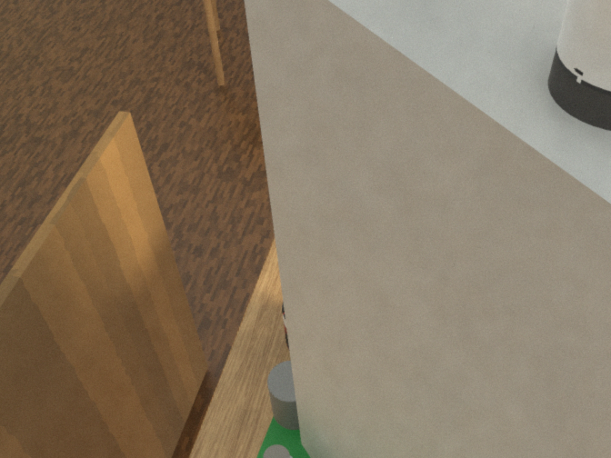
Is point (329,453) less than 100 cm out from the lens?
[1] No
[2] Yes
[2]
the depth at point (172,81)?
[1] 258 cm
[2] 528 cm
[1]
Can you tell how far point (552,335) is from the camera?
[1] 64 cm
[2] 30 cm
[2]
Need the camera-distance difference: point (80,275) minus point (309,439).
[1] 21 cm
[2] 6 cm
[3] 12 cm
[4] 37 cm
[1]
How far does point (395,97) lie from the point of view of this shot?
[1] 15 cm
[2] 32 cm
[2]
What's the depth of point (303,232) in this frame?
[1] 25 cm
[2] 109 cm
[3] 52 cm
[3]
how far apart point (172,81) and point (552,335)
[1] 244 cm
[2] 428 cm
[1]
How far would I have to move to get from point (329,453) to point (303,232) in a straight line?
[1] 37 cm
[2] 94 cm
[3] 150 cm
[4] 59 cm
[1]
